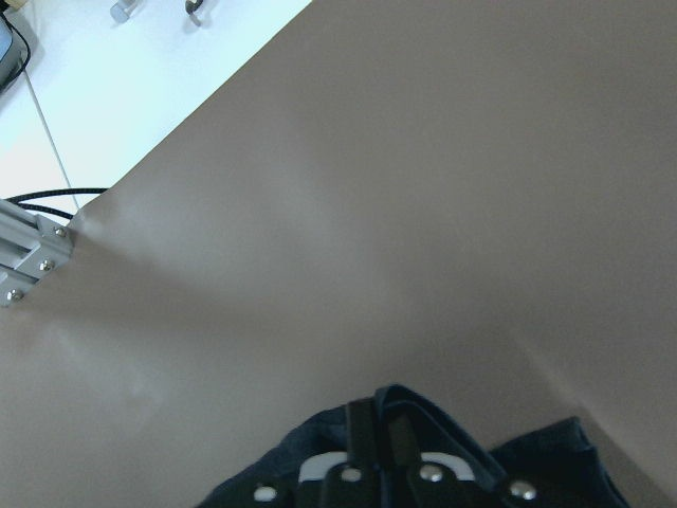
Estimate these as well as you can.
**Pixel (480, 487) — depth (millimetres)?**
Roughly 105mm.

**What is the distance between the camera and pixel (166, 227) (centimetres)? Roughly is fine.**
Roughly 38cm.

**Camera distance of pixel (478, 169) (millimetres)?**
Roughly 299mm.

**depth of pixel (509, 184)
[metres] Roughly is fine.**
Roughly 0.29m.

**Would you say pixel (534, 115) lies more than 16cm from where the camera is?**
Yes.

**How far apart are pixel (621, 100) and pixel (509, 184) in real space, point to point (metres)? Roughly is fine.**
Roughly 0.08m.

